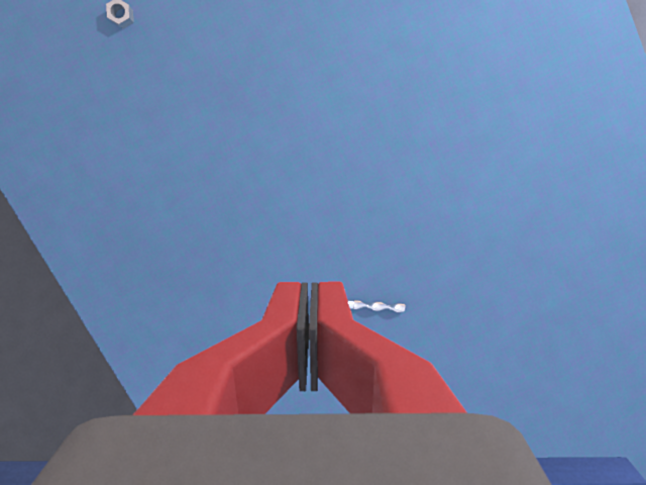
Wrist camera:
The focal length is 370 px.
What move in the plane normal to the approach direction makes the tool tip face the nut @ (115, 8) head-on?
Left: 15.3 cm, then up: 12.9 cm
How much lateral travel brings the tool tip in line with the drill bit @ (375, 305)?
Right: 5.0 cm
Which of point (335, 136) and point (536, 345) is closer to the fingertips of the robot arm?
Point (335, 136)
